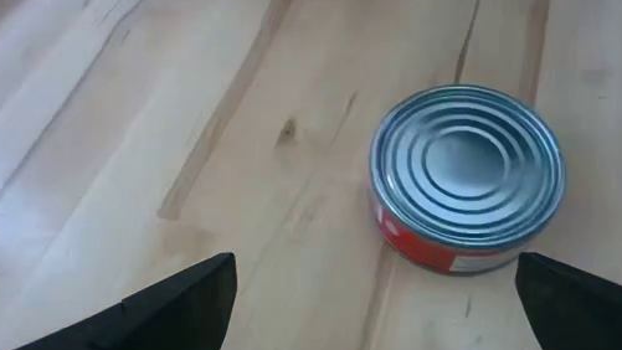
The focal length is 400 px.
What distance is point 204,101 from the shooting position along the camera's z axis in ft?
0.81

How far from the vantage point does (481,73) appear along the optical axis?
0.23m

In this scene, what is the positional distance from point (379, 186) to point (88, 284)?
5.77 inches

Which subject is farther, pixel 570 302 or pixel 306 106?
pixel 306 106

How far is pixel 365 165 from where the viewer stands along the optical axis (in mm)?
212

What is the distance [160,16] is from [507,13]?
0.764 ft

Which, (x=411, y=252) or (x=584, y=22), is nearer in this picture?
(x=411, y=252)

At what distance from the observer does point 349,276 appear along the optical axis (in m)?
0.18

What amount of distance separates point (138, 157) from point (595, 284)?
222 millimetres

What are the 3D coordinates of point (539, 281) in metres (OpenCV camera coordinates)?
(0.055, 0.026, 0.092)

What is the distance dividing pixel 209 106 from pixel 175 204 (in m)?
0.07

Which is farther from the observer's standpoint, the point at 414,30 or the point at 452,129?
the point at 414,30

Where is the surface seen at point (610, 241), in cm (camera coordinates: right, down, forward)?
(14.0, 3.1, 17.5)

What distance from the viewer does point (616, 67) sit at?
22.3cm

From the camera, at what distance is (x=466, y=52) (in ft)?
0.80

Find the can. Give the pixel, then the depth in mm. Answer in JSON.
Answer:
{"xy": [467, 175], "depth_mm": 167}

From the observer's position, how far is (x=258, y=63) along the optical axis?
0.845 feet

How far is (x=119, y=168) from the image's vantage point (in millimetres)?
231
